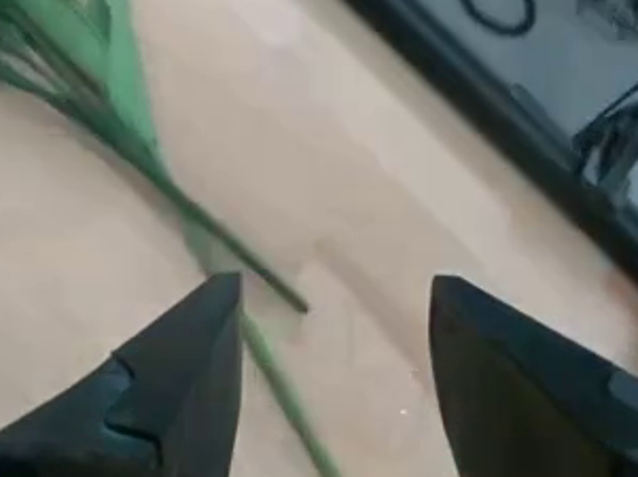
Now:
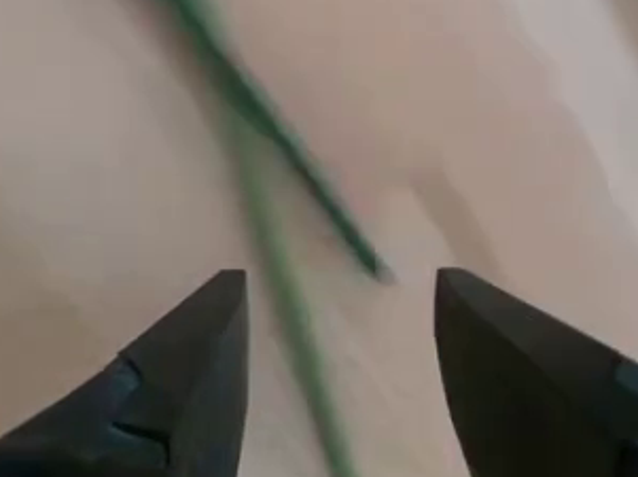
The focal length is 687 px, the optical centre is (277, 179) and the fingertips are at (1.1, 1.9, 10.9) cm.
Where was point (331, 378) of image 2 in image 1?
[293, 386]
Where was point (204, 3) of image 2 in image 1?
[163, 169]
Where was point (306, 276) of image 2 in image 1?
[257, 320]
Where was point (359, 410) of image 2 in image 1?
[317, 403]
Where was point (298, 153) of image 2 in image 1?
[241, 248]
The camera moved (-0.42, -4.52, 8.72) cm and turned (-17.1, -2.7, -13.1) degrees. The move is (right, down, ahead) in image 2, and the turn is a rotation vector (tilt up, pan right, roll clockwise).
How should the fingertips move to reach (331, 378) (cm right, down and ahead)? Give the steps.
In image 1: (293, 386)
Lens distortion: small
Corrected for the turn = (293, 386) rotated by (17.1, 2.7, 13.1) degrees = (301, 179)
Shift in y = 179 − 378 = -199 px
Pixels from centre = 179 − 179 = 0 px
Depth = (focal length × move down − pixels from centre × move ahead) ÷ shift = (687 × (-4.52) − 0 × 8.72) ÷ (-199) = (-3105.24 − 0) ÷ (-199) = -3105.24 ÷ (-199) = 15.6 cm
Right of the camera = (x − centre x) × depth ÷ focal length = (331 − 277) × 15.6 ÷ 687 = 1.2 cm
Down from the camera = (y − centre y) × depth ÷ focal length = (378 − 179) × 15.6 ÷ 687 = 4.5 cm
From the fingertips = (right, down, depth) − fingertips = (1.2, 4.5, 15.6) − (1.1, 1.9, 10.9) = (0.1, 2.6, 4.7) cm
Would the fingertips close on that exact spot? no
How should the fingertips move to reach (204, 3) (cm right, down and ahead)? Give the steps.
In image 1: (163, 169)
Lens distortion: small
Corrected for the turn = (163, 169) rotated by (17.1, 2.7, 13.1) degrees = (220, -65)
Shift in y = -65 − 3 = -68 px
Pixels from centre = -65 − 179 = -244 px
Depth = (focal length × move down − pixels from centre × move ahead) ÷ shift = (687 × (-4.52) − (-244) × 8.72) ÷ (-68) = (-3105.24 − (-2127.68)) ÷ (-68) = -977.56 ÷ (-68) = 14.4 cm
Right of the camera = (x − centre x) × depth ÷ focal length = (204 − 277) × 14.4 ÷ 687 = -1.5 cm
Down from the camera = (y − centre y) × depth ÷ focal length = (3 − 179) × 14.4 ÷ 687 = -3.7 cm
From the fingertips = (right, down, depth) − fingertips = (-1.5, -3.7, 14.4) − (1.1, 1.9, 10.9) = (-2.6, -5.6, 3.5) cm
Would the fingertips close on that exact spot? no
